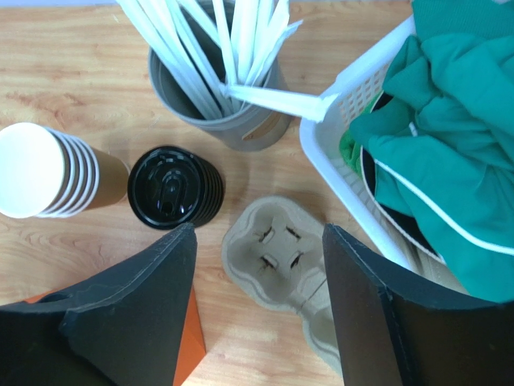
**Moving the round black plastic lid away from the photo's centre by pulling: which side is the puller on, left or right?**
left

**If the round black plastic lid were shoved to the right across the picture, would it head toward the edge or the middle?**
the middle

**With y measured upward from the image's bottom edge, is the y of the white straw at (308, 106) greater than the y of the round black plastic lid?**
yes

